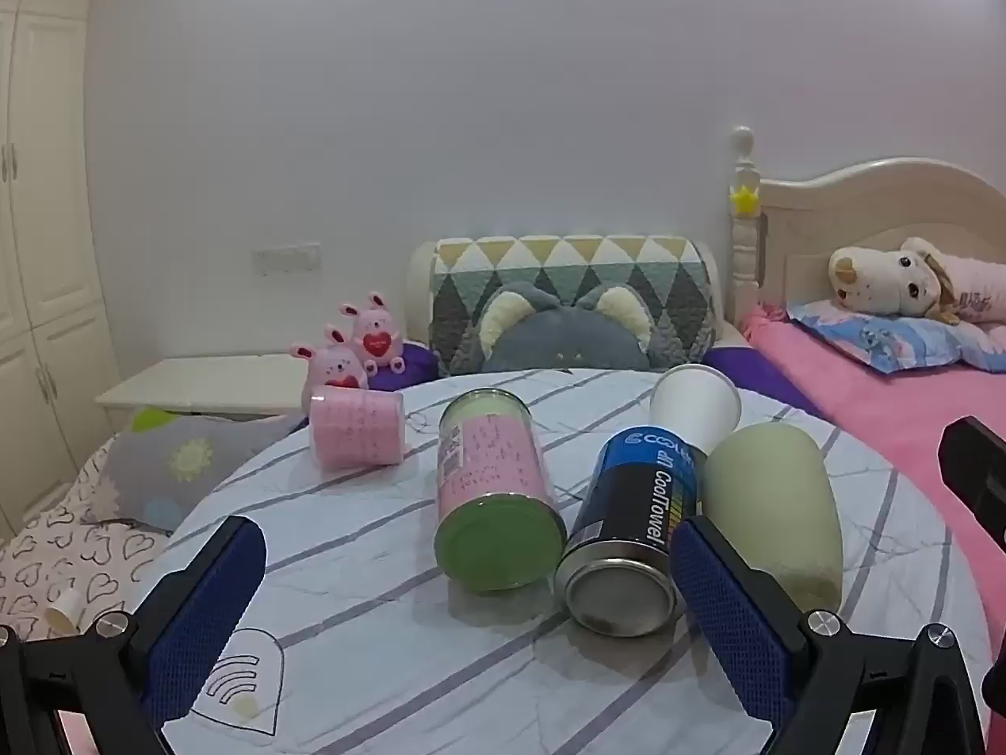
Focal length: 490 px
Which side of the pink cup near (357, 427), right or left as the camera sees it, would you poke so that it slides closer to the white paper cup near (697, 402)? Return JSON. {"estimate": "left"}
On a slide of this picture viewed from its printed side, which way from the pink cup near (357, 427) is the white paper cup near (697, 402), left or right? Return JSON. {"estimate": "right"}
